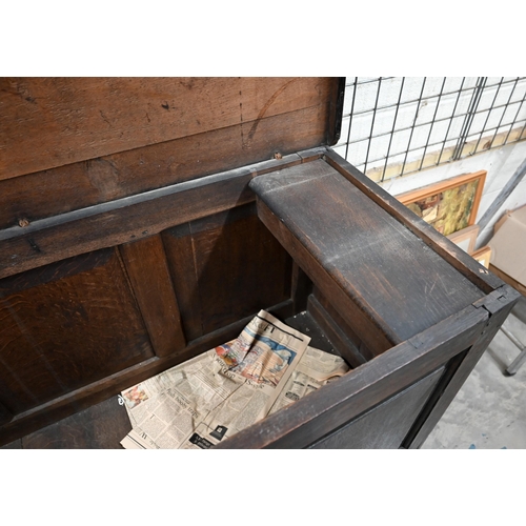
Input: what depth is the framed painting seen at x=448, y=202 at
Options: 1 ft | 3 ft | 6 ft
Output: 6 ft
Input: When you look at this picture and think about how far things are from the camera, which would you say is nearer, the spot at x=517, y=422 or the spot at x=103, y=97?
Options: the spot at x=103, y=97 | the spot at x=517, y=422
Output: the spot at x=103, y=97
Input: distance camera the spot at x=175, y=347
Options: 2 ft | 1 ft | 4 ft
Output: 4 ft
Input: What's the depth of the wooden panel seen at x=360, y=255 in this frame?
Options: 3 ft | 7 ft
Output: 3 ft
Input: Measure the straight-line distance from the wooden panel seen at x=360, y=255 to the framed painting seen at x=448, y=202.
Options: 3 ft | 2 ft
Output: 3 ft
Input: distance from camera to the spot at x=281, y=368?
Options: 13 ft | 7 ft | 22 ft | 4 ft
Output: 4 ft
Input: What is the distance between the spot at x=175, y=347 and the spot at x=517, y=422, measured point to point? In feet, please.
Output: 3 ft.
